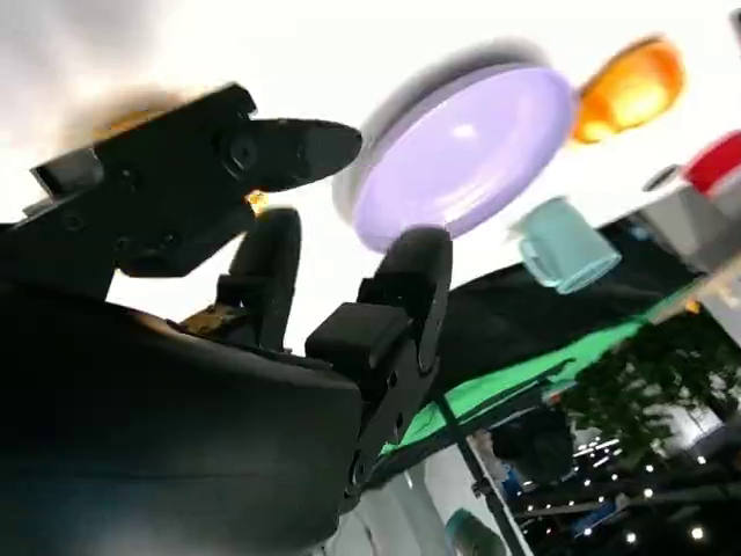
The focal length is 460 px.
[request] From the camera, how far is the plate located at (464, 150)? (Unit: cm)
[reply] The plate located at (464, 150) sits 36.4 cm from the camera.
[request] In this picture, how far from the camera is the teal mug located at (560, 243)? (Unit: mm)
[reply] The teal mug located at (560, 243) has a depth from the camera of 527 mm.
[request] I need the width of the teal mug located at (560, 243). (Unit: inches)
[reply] Side to side, the width of the teal mug located at (560, 243) is about 4.6 in.
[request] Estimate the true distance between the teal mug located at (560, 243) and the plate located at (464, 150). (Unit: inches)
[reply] The plate located at (464, 150) lies at a distance from the teal mug located at (560, 243) of about 8.9 in.
